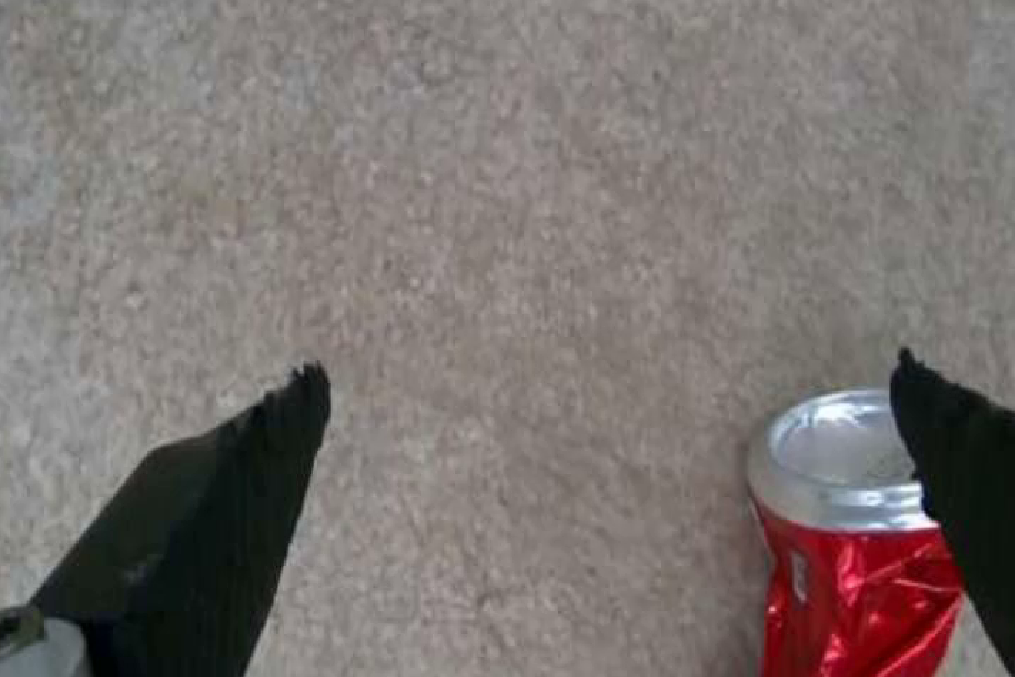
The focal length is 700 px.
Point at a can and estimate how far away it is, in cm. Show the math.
Pixel: (837, 609)
Edges: (762, 613), (950, 640)
Apparent size = sqrt((950 - 762)^2 + (640 - 613)^2) = 190 px
Real size: about 4.6 cm
Distance = focal length * real size / apparent size = 700 * 4.6 / 190 = 16.9 cm
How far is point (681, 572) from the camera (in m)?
0.19
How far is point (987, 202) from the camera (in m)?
0.20
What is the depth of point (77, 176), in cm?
15.0
